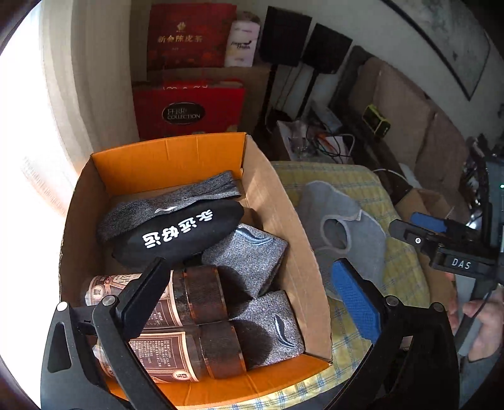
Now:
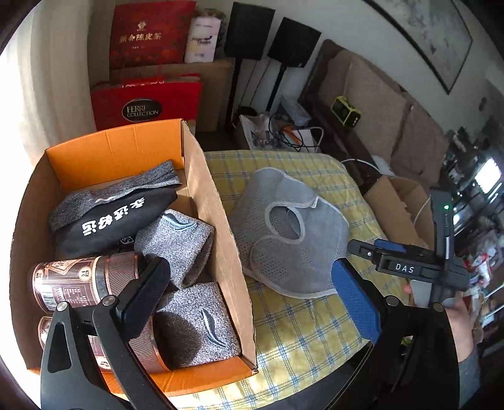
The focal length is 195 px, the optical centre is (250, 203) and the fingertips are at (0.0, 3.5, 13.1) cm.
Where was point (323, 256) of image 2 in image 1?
[366, 264]
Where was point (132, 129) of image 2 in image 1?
[195, 140]
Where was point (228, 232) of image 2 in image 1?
[308, 248]
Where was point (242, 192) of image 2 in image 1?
[297, 204]
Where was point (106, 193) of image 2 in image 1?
[163, 202]
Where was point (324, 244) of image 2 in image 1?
[367, 254]
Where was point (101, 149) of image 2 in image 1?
[157, 157]
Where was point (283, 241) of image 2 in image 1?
[335, 251]
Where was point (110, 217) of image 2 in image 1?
[175, 229]
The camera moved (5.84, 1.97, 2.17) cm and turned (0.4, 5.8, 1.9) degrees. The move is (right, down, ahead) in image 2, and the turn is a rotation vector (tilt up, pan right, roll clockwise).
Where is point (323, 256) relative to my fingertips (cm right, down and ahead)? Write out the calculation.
Same point in image 1: (366, 264)
Lens distortion: too large to triangulate
Depth by eye ~ 26.2 cm
Right of the camera ~ 10.7 cm
Down from the camera ~ 7.7 cm
Offset = (right, down, depth) - fingertips = (10.7, 7.7, 26.2) - (0.0, 3.5, 13.1) = (10.7, 4.2, 13.1) cm
Between the fingers? no
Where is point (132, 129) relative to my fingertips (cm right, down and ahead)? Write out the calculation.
Same point in image 1: (195, 140)
Lens distortion: too large to triangulate
Depth by eye ~ 21.6 cm
Right of the camera ~ -16.0 cm
Down from the camera ~ -10.0 cm
Offset = (right, down, depth) - fingertips = (-16.0, -10.0, 21.6) - (0.0, 3.5, 13.1) = (-16.0, -13.5, 8.5) cm
Between the fingers? no
